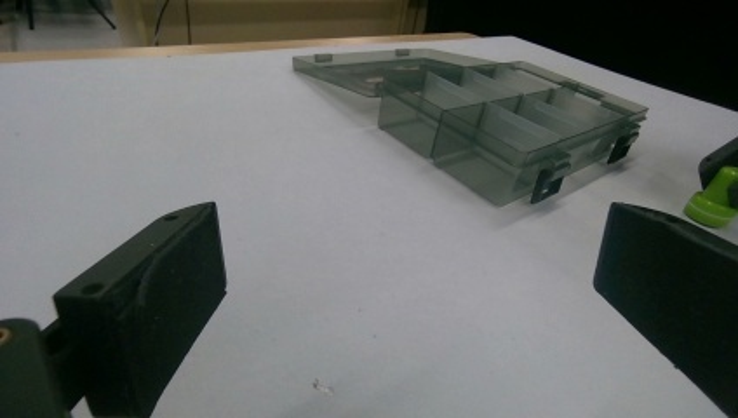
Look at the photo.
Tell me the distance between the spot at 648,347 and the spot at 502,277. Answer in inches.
2.7 inches
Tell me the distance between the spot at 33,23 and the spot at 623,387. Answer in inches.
131.4 inches
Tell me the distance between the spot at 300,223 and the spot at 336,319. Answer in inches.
2.5 inches
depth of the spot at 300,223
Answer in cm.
20.5 centimeters
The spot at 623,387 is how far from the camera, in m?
0.153 meters
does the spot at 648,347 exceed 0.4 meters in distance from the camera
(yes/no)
no
